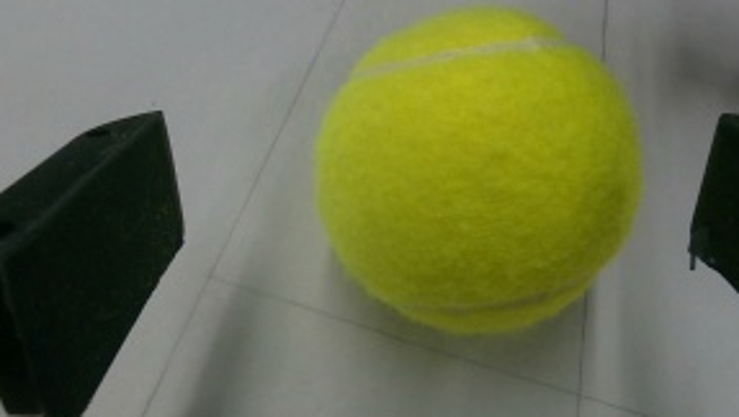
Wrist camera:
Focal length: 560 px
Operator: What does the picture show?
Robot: A bright yellow tennis ball sits on a pale, lined surface between two dark gripper fingers.
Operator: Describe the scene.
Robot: A fuzzy yellow tennis ball with pale seams rests on a whitish surface marked with thin dark lines. Dark gripper fingers are visible at the left and right edges, with the ball between them. Soft shadows fall across the surface.
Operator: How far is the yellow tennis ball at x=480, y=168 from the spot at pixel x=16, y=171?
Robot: 0.118 m.
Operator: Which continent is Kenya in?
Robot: Kenya is in Africa.
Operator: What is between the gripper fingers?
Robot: A yellow tennis ball
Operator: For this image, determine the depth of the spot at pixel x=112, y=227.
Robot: 0.075 m.
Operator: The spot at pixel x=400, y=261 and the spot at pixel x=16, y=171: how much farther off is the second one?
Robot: 0.045 m.
